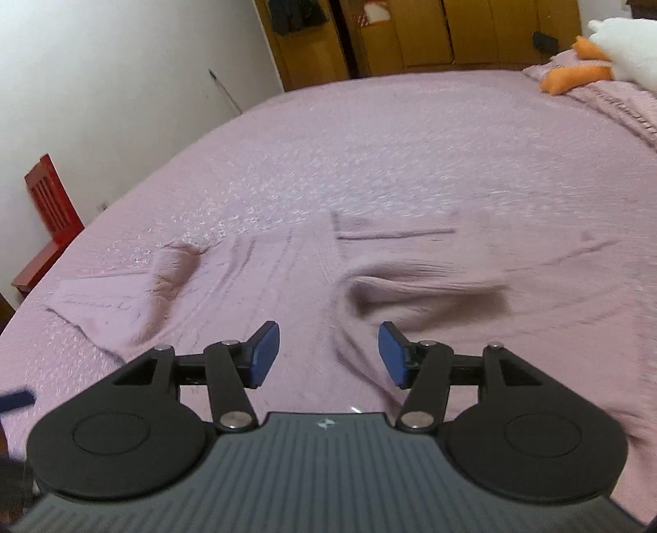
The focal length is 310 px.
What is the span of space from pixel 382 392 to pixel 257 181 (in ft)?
1.366

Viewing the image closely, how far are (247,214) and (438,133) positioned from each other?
0.340 m

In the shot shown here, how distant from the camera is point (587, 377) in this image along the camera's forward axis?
0.133 meters

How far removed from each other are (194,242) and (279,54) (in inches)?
127.59

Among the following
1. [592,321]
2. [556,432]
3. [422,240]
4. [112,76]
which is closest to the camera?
[556,432]

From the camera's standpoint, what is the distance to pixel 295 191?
1.373 ft

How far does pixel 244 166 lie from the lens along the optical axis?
0.570 meters

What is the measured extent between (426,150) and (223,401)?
17.44 inches

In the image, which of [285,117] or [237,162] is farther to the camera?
[285,117]

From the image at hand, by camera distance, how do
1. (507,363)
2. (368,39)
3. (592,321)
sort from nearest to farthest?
(507,363) → (592,321) → (368,39)

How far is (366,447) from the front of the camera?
51 millimetres

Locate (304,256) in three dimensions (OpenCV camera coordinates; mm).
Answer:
(-28, -10, 298)

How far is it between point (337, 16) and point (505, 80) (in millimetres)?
2255

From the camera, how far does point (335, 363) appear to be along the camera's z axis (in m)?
0.196

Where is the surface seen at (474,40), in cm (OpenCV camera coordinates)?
(98.9, -158.6, 157.4)

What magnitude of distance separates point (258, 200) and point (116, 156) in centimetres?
192.2

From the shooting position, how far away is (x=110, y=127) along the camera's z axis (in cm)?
153.1

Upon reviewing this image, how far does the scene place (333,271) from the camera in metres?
0.271

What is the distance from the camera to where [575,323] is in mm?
164

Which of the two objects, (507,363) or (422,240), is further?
(422,240)

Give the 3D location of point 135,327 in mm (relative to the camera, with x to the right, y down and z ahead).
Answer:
(-213, 66, 280)

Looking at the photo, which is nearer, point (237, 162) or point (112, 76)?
point (237, 162)

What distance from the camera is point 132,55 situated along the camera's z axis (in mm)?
1492
